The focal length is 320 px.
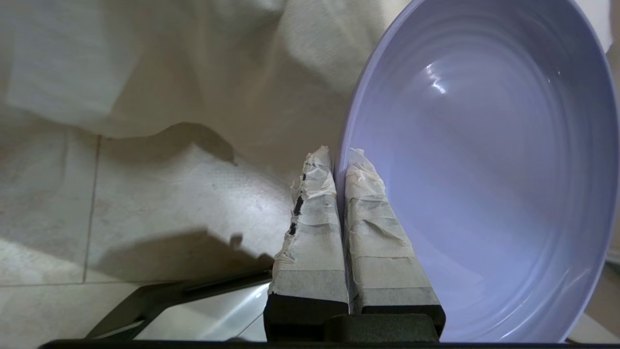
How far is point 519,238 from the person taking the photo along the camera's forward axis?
18.6 centimetres

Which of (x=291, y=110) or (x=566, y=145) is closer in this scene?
(x=566, y=145)

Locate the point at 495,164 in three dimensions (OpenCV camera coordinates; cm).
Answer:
(10.8, -0.9, 18.0)

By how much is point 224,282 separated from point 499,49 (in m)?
0.40

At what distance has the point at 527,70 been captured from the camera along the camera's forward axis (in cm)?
17.5

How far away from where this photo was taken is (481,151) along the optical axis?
0.580ft

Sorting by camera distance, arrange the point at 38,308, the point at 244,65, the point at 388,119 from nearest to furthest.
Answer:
the point at 388,119 < the point at 244,65 < the point at 38,308

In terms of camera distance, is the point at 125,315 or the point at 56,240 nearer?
the point at 125,315

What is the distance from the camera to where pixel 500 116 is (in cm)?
17.7

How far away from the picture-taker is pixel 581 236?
18.2cm

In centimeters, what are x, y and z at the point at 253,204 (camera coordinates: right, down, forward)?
(-12.1, 5.5, 67.1)

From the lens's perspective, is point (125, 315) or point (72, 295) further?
point (72, 295)

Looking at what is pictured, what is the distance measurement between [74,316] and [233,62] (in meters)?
0.57

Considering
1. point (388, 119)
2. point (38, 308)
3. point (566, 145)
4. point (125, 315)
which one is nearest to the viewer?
point (388, 119)

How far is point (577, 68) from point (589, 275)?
0.12 meters

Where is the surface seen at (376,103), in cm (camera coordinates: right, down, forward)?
(3.1, -3.6, 14.9)

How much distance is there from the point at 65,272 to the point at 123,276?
89mm

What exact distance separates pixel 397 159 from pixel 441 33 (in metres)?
0.07

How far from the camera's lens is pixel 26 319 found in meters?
0.51

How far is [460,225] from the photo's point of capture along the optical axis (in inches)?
6.94

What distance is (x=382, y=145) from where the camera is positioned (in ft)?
0.51

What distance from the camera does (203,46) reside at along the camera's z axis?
231 millimetres

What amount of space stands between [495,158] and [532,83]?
0.05m
